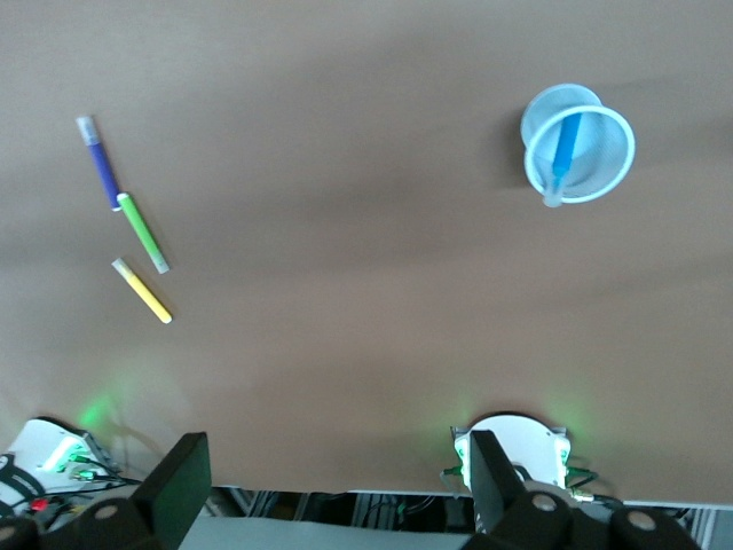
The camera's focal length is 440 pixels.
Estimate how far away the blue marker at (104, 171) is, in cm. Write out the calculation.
Physical size ≈ 12.8 cm
Endpoints: (83, 117), (119, 210)
Size in the image = √((119 − 83)² + (210 − 117)²) = 100 px
Distance = focal length × physical size ÷ size in the image = 440 × 12.8 ÷ 100 = 56.3 cm
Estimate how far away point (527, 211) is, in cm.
53.1
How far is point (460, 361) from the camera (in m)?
0.69
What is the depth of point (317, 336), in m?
0.71
